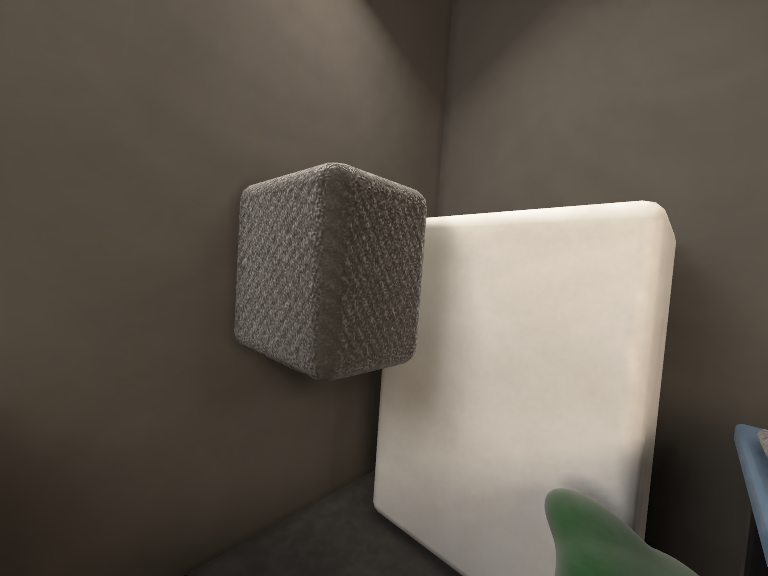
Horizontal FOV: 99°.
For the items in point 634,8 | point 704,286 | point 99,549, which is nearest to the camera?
point 99,549

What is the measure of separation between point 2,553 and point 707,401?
1994 millimetres

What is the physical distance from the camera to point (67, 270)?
0.790m

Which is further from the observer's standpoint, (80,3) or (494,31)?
(494,31)

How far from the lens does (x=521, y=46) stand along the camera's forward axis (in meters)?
1.551

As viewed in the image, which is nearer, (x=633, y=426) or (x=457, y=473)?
(x=633, y=426)

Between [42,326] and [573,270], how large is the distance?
1.290 metres

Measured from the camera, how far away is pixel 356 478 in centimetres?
156.3

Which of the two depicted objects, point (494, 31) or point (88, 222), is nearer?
point (88, 222)

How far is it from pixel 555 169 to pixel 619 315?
89.7cm

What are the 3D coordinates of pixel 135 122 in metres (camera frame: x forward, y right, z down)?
(0.861, -0.645, -0.430)

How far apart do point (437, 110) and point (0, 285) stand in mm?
1820

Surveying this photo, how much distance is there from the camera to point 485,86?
1673 millimetres

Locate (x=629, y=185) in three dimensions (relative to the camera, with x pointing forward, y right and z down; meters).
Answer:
(1.265, 0.936, -0.391)

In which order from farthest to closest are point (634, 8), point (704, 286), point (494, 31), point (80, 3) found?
point (494, 31)
point (634, 8)
point (704, 286)
point (80, 3)

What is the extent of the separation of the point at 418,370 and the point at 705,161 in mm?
1209

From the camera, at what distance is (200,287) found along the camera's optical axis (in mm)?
1005

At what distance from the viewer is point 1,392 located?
28.72 inches

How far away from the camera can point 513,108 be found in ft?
5.163

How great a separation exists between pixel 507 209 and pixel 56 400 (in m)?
1.715

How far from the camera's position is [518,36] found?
1.561m

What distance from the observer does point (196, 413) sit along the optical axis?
102.6 centimetres

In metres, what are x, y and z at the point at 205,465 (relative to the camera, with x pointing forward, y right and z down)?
(1.058, -0.569, 0.566)
